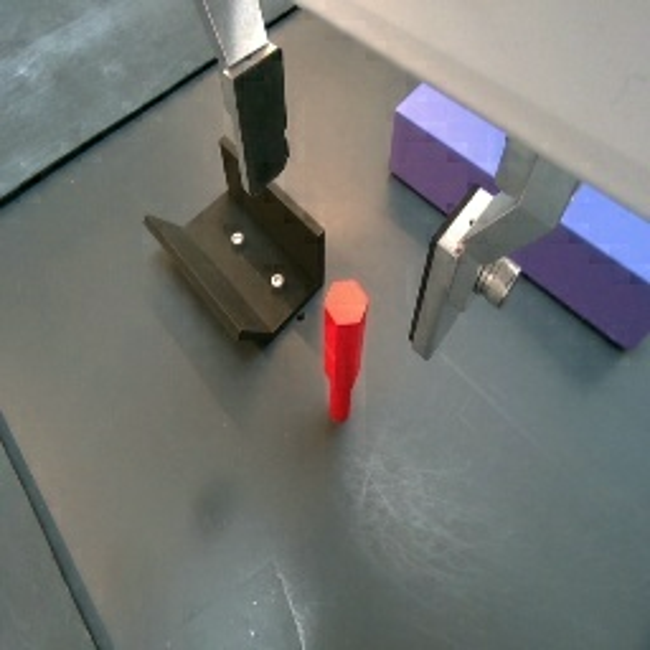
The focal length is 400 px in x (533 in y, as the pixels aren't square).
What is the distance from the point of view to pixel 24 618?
0.210 meters

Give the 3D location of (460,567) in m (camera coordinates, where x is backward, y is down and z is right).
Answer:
(-0.241, 0.112, 0.088)

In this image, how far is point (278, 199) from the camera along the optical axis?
1.008 ft

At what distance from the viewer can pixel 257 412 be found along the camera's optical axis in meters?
0.284

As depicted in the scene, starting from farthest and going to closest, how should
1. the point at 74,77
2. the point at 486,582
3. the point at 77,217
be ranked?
1. the point at 74,77
2. the point at 77,217
3. the point at 486,582

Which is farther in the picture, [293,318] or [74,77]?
[74,77]

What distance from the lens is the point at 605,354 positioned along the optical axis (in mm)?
301

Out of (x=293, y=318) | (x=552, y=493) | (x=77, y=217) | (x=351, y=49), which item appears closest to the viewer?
(x=552, y=493)

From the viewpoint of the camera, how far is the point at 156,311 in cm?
32.1

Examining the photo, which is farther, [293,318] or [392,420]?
[293,318]

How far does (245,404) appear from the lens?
0.287 m

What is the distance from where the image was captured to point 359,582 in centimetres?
23.8

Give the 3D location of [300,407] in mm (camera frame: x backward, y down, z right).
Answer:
(-286, 45, -12)

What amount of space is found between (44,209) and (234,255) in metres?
0.195

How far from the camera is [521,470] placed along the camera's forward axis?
26.5 cm

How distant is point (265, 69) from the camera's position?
140mm

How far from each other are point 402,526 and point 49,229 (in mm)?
358

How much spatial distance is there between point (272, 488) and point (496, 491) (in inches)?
5.81

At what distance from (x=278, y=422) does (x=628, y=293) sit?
0.256 metres

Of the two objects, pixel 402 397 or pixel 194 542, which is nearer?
pixel 194 542

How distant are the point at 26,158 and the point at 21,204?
0.034 metres

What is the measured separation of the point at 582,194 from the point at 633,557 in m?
0.190

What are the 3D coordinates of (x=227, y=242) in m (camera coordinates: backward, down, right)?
(-0.343, -0.053, -0.078)
